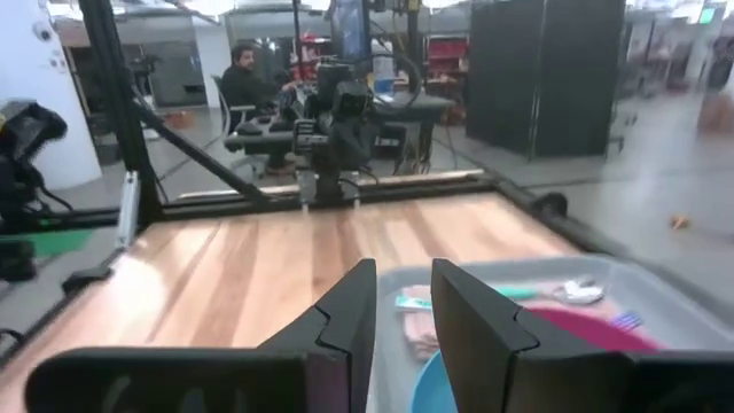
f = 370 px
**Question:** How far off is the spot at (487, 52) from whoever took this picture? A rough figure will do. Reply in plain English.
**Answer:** The depth of the spot at (487, 52) is 431 cm.

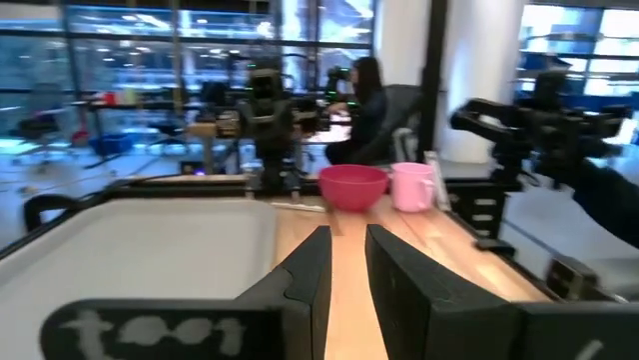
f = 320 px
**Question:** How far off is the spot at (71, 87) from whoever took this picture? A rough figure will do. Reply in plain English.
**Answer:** The depth of the spot at (71, 87) is 401 cm.

